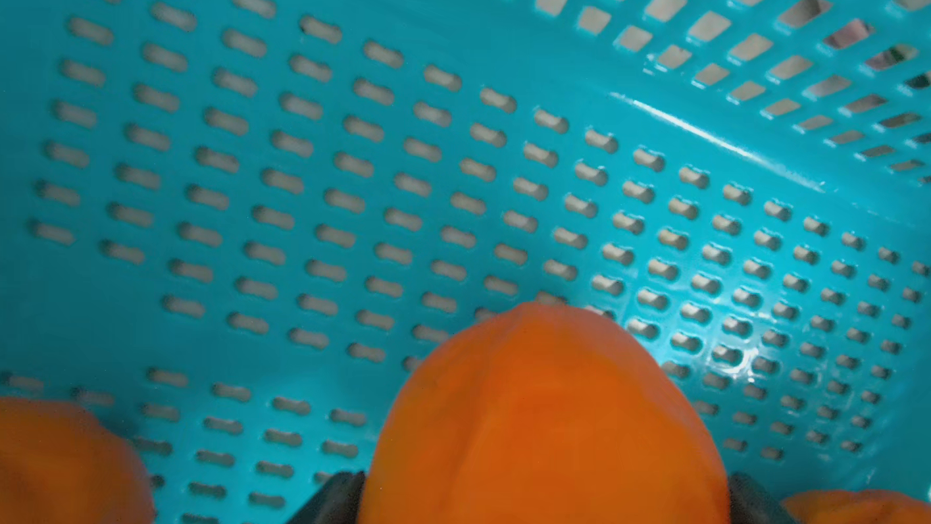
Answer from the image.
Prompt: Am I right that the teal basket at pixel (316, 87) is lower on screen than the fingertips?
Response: No.

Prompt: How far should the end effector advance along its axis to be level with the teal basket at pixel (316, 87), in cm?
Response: 4.8 centimetres.

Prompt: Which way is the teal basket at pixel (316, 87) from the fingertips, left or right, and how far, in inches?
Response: Left: 2.0 inches.

